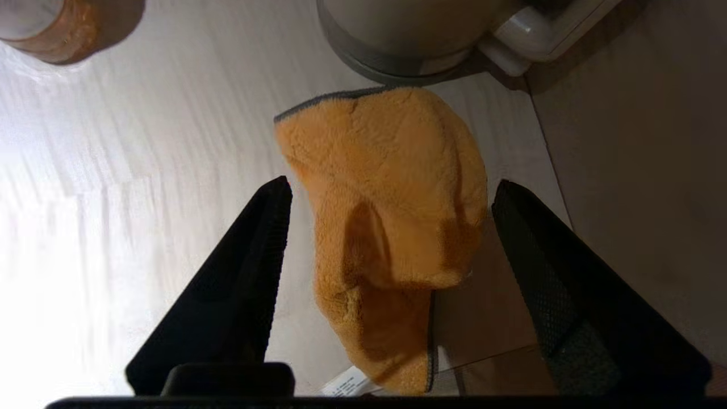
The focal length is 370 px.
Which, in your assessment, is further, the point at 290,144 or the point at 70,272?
the point at 70,272

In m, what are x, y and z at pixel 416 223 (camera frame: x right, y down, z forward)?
(0.027, 0.009, 0.190)

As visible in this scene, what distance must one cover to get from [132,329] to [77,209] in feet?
0.33

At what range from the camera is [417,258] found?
0.19m

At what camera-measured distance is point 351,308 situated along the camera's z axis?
20.2cm

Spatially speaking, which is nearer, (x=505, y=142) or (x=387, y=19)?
(x=387, y=19)

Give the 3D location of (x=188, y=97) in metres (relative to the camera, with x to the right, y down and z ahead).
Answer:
(-0.139, -0.086, 0.289)

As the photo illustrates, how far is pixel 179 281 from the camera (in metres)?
0.28

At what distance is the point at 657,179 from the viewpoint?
0.616 feet

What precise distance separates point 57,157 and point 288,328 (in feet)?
0.73

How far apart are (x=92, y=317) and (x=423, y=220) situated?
26.1cm

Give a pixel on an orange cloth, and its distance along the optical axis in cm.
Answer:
[386, 187], 18.6 cm

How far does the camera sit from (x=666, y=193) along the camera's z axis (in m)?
0.18

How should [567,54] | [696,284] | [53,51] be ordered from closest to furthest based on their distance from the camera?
[696,284] → [567,54] → [53,51]

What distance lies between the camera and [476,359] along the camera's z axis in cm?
27.5

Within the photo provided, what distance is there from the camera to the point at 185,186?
28.4cm

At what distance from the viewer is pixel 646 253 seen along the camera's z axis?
0.21m

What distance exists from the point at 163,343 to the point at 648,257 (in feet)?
0.81
